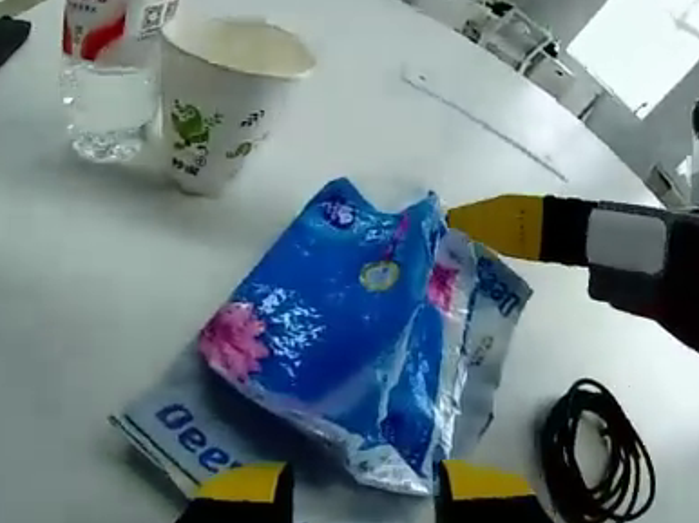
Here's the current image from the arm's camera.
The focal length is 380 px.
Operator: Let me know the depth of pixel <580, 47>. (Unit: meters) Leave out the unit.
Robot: 3.251
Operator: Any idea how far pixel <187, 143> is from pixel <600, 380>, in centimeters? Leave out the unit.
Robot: 33.2
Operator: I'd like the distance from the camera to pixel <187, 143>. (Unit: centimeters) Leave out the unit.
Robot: 16.2
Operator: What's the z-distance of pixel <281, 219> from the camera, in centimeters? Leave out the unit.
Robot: 20.5
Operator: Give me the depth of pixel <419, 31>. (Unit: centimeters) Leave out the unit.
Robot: 64.6
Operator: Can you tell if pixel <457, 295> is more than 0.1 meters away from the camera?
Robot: yep
